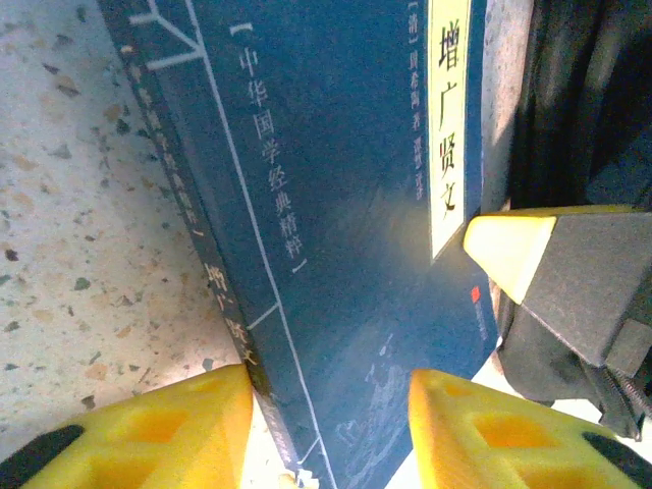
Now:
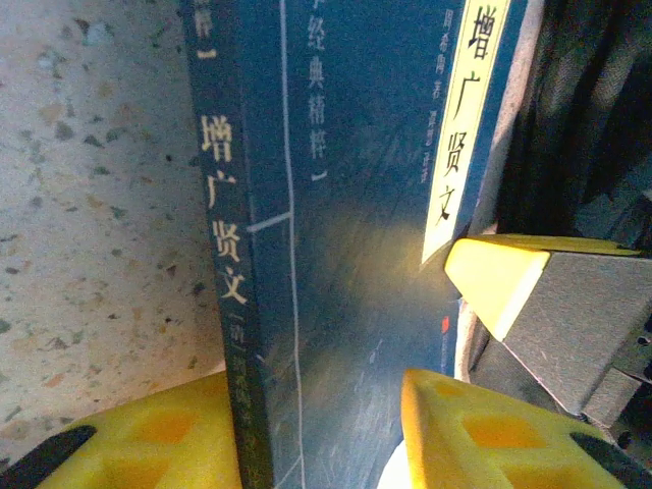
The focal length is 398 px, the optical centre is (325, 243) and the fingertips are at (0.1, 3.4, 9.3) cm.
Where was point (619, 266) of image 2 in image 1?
[622, 222]
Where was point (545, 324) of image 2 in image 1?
[559, 283]
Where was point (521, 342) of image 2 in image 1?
[538, 302]
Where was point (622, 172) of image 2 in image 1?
[627, 142]
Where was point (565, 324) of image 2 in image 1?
[578, 281]
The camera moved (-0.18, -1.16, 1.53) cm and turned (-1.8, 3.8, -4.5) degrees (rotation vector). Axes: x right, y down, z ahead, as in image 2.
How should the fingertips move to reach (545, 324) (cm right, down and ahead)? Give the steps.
In image 1: (559, 283)
Lens distortion: small
With the camera's turn undone = (559, 283) rotated by (1.8, -3.8, 4.5) degrees = (521, 286)
Parallax in y = 286 - 324 = -38 px
Pixels from centre = 286 - 243 = 43 px
Depth = (focal length × move down - pixels from centre × move ahead) / parallax = (398 × (-1.16) - 43 × 1.53) / (-38) = (-461.68 - 65.79) / (-38) = -527.47 / (-38) = 13.9 cm
Right of the camera = (x - centre x) × depth / focal length = (545 - 325) × 13.9 / 398 = 7.7 cm
Down from the camera = (y - centre y) × depth / focal length = (324 - 243) × 13.9 / 398 = 2.8 cm
From the fingertips = (right, down, depth) - fingertips = (7.7, 2.8, 13.9) - (0.1, 3.4, 9.3) = (7.6, -0.6, 4.6) cm
Between the fingers? no
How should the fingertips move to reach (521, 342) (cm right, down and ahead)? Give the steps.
In image 1: (538, 302)
Lens distortion: small
With the camera's turn undone = (538, 302) rotated by (1.8, -3.8, 4.5) degrees = (500, 303)
Parallax in y = 303 - 342 = -39 px
Pixels from centre = 303 - 243 = 60 px
Depth = (focal length × move down - pixels from centre × move ahead) / parallax = (398 × (-1.16) - 60 × 1.53) / (-39) = (-461.68 - 91.8) / (-39) = -553.48 / (-39) = 14.2 cm
Right of the camera = (x - centre x) × depth / focal length = (521 - 325) × 14.2 / 398 = 7.0 cm
Down from the camera = (y - centre y) × depth / focal length = (342 - 243) × 14.2 / 398 = 3.5 cm
From the fingertips = (right, down, depth) - fingertips = (7.0, 3.5, 14.2) - (0.1, 3.4, 9.3) = (6.9, 0.1, 4.9) cm
Between the fingers? no
